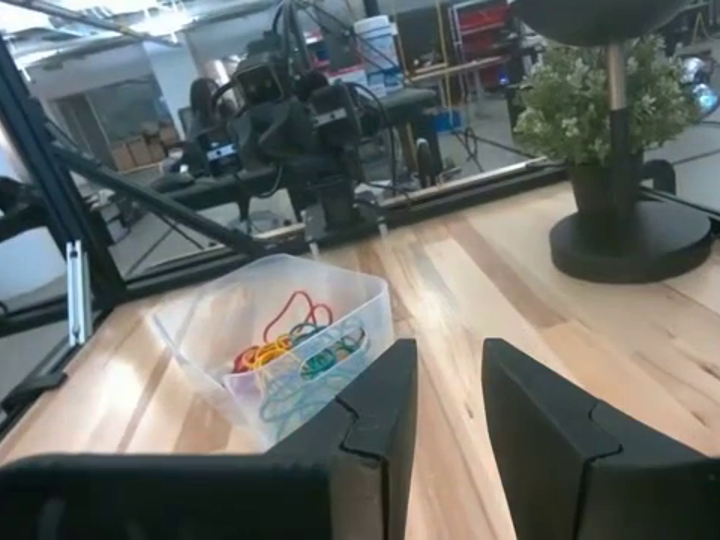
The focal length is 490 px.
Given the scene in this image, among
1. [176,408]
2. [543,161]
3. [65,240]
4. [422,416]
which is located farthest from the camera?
[543,161]

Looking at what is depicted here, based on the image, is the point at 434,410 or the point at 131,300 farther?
the point at 131,300

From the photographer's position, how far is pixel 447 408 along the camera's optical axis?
34.8 centimetres

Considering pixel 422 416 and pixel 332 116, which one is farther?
pixel 332 116

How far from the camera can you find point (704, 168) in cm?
297.7

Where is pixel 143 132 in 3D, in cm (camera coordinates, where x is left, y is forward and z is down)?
(189.3, 447.0, -120.8)

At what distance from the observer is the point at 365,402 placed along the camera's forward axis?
0.242 ft

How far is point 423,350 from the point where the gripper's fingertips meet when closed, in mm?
324

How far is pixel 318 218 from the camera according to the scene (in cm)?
78.5

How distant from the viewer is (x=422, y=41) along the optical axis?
4561 millimetres

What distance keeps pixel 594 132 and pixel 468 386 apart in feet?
0.96

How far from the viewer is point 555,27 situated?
0.40m

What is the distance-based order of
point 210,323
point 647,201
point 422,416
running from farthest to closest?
point 210,323, point 647,201, point 422,416

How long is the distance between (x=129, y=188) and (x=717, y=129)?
4216 millimetres

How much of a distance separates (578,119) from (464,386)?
0.30 metres

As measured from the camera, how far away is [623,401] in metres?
0.30

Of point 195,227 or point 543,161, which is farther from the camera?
point 543,161

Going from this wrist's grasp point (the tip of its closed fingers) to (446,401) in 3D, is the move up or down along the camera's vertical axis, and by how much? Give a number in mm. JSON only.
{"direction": "down", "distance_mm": 77}

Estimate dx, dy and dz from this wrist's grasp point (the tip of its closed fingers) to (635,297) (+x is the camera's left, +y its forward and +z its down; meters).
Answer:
(-0.221, 0.298, 0.005)

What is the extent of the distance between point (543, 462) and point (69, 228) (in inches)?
30.45

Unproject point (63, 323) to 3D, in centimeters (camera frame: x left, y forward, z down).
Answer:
(42.6, 74.2, 7.7)

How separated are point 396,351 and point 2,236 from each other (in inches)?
33.63

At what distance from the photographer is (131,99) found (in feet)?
14.42

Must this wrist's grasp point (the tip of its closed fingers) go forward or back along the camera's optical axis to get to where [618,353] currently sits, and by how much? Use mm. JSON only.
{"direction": "forward", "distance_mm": 240}

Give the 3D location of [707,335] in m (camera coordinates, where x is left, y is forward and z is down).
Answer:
(-0.257, 0.336, 0.048)

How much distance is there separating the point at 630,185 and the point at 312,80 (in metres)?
0.39

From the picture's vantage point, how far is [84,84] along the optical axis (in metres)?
4.34
